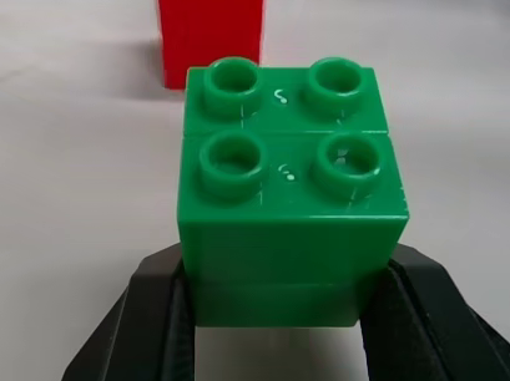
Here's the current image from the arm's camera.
Before the grasp: does the green cube seen at (292,209) fit within a 5 cm grip aperture? Reply YES or NO. YES
Whats the length of the green cube seen at (292,209)
Answer in cm. about 5 cm
